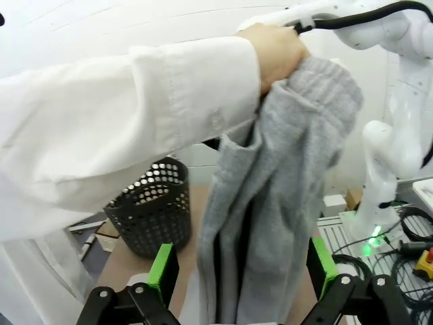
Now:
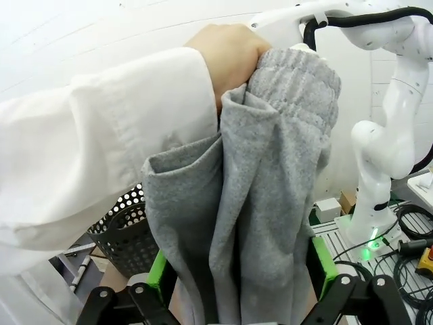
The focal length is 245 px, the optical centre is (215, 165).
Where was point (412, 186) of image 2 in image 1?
[417, 190]
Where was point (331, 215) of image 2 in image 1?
[336, 211]
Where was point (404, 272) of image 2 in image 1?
[402, 272]
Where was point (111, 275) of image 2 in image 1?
[118, 253]
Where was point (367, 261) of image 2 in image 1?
[367, 256]
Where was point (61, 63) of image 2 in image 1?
[80, 43]
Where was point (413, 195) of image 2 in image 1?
[417, 199]
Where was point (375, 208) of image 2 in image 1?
[380, 206]
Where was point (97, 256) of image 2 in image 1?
[102, 235]
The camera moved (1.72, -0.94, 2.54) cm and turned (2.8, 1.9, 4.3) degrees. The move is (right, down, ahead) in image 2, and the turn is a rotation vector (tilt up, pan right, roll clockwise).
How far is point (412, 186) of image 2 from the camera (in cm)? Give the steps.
Match in image 1: (417, 190)
Lens distortion: too large to triangulate
Estimated depth ≈ 80.0 cm
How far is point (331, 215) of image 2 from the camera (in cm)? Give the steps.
Match in image 1: (336, 211)
Lens distortion: too large to triangulate
Estimated depth ≈ 159.4 cm
